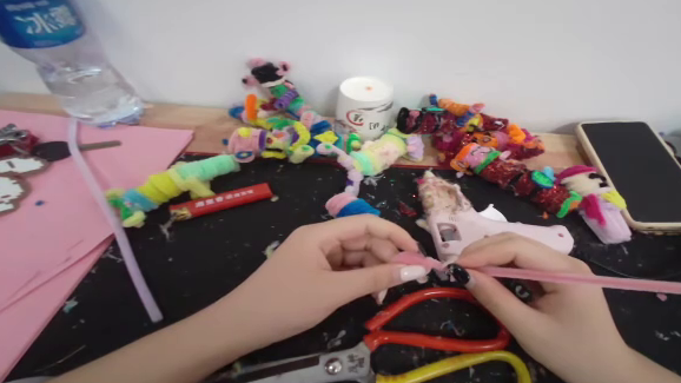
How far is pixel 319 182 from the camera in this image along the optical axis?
357mm

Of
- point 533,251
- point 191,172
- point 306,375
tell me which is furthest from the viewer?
point 191,172

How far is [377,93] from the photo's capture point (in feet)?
1.102

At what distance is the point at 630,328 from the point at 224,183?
358 millimetres

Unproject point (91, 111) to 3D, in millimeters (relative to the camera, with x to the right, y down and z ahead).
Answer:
(-230, -104, 382)

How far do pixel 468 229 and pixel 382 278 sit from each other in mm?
94

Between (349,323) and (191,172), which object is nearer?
(349,323)

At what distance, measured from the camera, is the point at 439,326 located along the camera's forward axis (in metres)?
0.272

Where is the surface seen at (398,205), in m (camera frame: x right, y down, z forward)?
(0.054, 0.016, 0.333)

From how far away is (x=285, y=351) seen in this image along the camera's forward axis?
27.1 centimetres

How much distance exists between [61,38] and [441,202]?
0.341 m

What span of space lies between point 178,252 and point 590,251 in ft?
1.091

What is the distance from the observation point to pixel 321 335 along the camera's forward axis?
27.6 centimetres

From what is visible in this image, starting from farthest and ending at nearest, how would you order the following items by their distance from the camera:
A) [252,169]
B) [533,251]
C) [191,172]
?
[252,169] > [191,172] > [533,251]

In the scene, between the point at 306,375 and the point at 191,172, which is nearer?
the point at 306,375

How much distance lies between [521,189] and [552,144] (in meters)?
0.129

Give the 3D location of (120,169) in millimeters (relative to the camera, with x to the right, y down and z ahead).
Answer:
(-193, -30, 372)

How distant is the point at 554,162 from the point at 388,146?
19.2 centimetres

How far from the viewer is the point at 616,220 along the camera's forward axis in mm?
289

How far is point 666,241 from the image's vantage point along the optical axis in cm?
30.5

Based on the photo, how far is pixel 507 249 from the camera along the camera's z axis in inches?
8.31

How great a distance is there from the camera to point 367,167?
1.112 ft

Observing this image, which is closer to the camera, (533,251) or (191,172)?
(533,251)
